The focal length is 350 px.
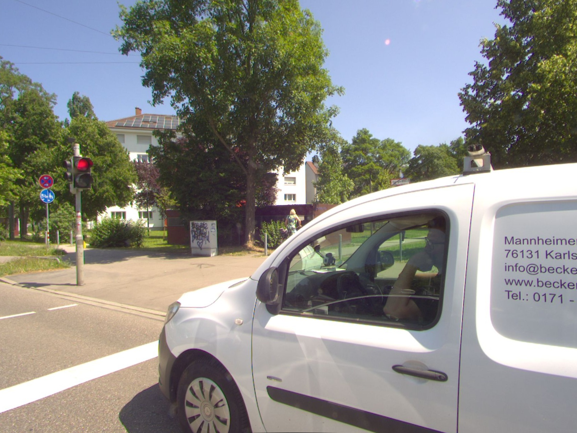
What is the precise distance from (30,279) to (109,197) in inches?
824

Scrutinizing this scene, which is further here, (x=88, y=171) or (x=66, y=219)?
(x=66, y=219)

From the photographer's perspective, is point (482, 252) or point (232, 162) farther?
point (232, 162)

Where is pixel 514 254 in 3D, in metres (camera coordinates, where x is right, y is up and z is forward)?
(0.92, -0.15, 1.44)

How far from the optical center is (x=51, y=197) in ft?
53.7

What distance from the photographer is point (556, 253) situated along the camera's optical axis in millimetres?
1388

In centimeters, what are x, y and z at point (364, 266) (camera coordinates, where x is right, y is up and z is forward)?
(72, -46, 334)

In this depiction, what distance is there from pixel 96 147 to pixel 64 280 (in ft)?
74.7

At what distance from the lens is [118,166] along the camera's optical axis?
3032cm

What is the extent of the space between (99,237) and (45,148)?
20421 mm

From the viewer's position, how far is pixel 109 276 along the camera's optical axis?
9761 mm

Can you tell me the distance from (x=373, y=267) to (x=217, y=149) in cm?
1302

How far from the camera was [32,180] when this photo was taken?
32844 mm

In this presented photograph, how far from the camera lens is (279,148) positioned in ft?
50.9

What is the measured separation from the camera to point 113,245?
64.6 feet

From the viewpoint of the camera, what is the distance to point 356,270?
3.30 metres

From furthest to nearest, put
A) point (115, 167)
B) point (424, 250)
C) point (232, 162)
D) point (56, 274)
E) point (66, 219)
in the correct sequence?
point (115, 167) > point (66, 219) > point (232, 162) > point (56, 274) > point (424, 250)

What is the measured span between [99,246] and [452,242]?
2145cm

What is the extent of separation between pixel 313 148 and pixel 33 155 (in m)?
28.3

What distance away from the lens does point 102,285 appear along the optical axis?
8573 mm

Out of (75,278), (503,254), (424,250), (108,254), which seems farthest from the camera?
(108,254)

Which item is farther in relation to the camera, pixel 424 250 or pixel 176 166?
pixel 176 166

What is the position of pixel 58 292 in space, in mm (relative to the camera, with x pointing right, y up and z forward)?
(-5199, -1647, 8030)
